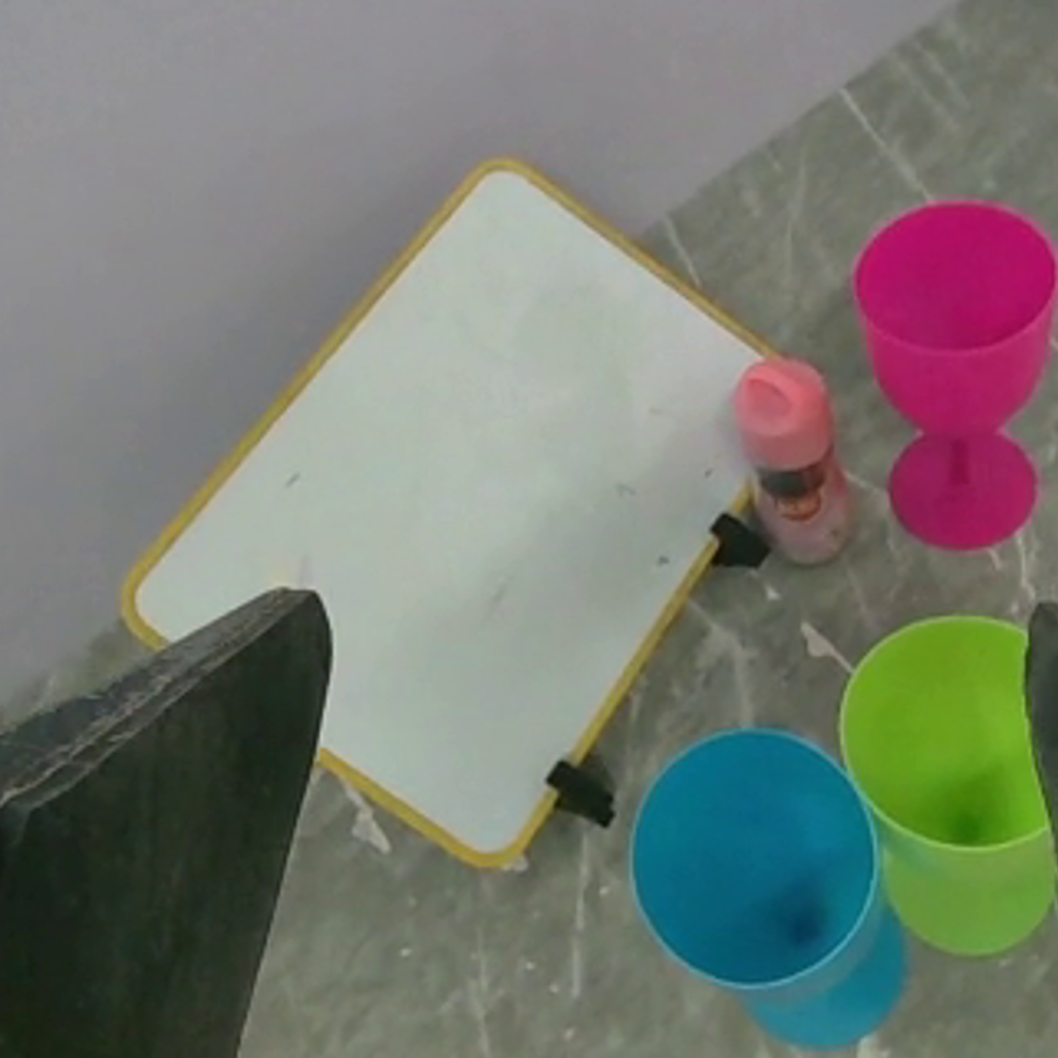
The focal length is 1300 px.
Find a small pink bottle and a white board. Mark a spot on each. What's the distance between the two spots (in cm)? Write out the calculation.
Small pink bottle: pixel (779, 400), depth ≈ 55.7 cm
White board: pixel (496, 472), depth ≈ 62.2 cm
Difference across the image ≈ 13.5 cm
Depth difference = 62.2 - 55.7 = 6.5 cm
Straight-line distance = sqrt(difference across the image^2 + depth difference^2) = sqrt(13.5^2 + 6.5^2) = 15.0 cm
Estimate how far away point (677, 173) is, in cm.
79.9
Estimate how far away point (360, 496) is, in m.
0.599
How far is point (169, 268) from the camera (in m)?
0.618
